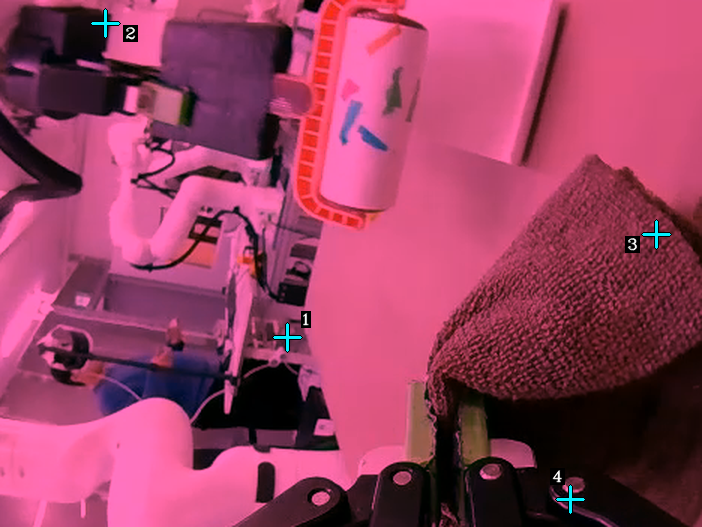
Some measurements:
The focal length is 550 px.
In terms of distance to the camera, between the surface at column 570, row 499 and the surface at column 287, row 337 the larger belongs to the surface at column 287, row 337.
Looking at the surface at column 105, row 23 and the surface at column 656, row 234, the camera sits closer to the surface at column 656, row 234.
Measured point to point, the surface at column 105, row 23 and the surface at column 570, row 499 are 377 mm apart.
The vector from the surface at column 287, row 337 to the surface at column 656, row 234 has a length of 2319 mm.
